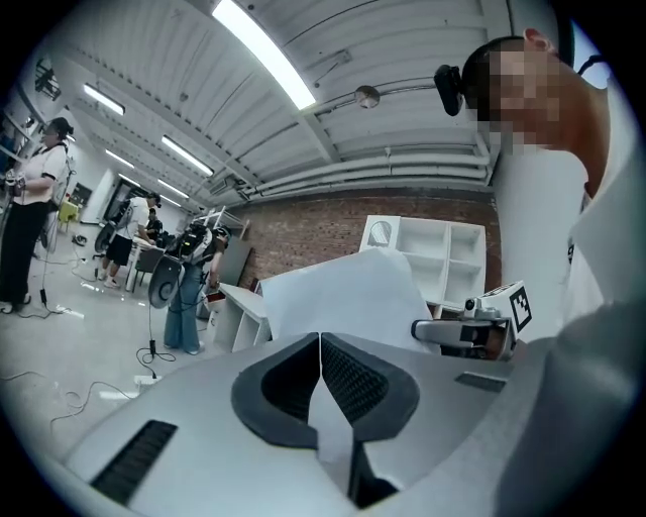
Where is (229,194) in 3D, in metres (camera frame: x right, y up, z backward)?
(-2.295, 1.659, -3.403)

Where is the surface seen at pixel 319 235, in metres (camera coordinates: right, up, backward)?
(-0.002, 0.318, -2.053)

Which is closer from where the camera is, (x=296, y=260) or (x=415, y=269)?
(x=415, y=269)

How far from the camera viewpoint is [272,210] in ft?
9.488

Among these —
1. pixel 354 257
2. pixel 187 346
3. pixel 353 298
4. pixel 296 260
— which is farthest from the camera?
pixel 296 260

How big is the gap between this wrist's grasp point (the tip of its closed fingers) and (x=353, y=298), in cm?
7.4

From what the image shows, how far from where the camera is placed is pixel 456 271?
3.326 feet

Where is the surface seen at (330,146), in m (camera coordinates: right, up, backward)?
(0.145, 1.482, -1.744)

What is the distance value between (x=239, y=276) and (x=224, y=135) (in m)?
2.508

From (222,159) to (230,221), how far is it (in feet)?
4.330

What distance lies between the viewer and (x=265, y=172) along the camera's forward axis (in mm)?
2749

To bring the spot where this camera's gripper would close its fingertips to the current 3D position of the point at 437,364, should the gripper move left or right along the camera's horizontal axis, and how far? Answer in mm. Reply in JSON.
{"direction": "right", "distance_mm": 44}

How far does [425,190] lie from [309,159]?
5.701 ft

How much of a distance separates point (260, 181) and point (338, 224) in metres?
2.309

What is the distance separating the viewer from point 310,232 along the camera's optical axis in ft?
7.080

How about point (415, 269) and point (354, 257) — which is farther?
point (415, 269)

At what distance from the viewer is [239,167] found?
2.627m

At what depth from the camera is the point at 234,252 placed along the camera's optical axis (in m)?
2.446

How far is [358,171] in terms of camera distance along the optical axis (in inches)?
66.17

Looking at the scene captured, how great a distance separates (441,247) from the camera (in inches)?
46.11

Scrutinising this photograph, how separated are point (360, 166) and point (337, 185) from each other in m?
0.502

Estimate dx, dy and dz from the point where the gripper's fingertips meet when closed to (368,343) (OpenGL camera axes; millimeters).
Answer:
(24, -2, 21)

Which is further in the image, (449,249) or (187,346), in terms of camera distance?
(187,346)

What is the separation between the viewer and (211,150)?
2092 mm

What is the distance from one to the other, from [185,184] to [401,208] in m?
5.802

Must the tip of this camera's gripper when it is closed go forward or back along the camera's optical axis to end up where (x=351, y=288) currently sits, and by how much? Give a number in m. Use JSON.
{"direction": "forward", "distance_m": 0.071}

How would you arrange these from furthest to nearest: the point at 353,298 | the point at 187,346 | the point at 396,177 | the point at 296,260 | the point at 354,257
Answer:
the point at 296,260 > the point at 396,177 > the point at 187,346 > the point at 354,257 > the point at 353,298
